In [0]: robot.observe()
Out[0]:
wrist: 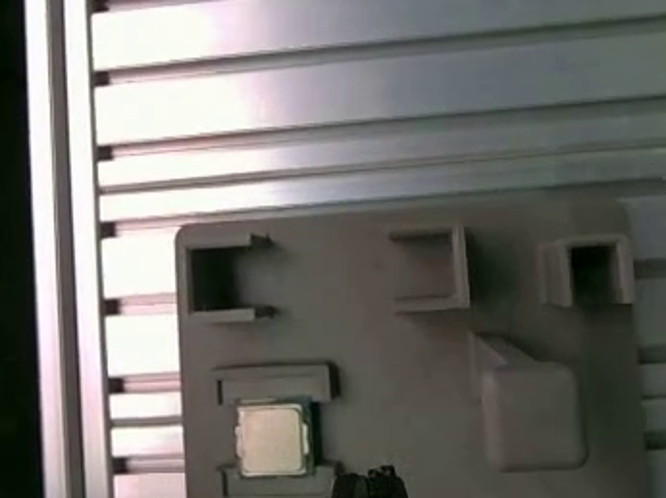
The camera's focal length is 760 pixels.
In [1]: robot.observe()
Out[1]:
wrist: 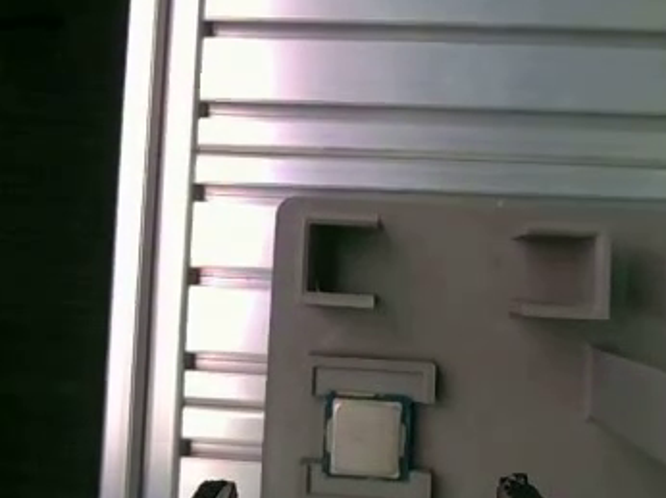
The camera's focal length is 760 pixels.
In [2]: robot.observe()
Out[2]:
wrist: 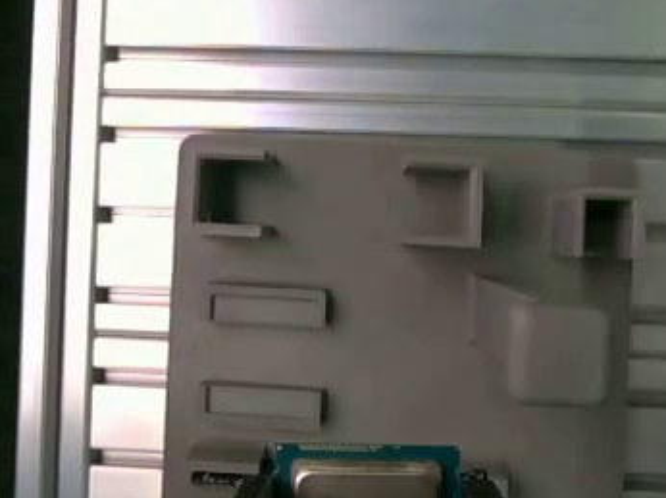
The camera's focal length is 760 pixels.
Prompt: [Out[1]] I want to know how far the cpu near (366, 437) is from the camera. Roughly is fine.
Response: ~334 mm.

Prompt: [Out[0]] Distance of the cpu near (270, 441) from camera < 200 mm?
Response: No.

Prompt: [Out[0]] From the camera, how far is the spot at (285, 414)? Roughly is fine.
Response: ~361 mm.

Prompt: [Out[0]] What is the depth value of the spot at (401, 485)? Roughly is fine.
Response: ~158 mm.

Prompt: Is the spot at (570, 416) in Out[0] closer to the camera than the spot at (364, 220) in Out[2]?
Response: Yes.

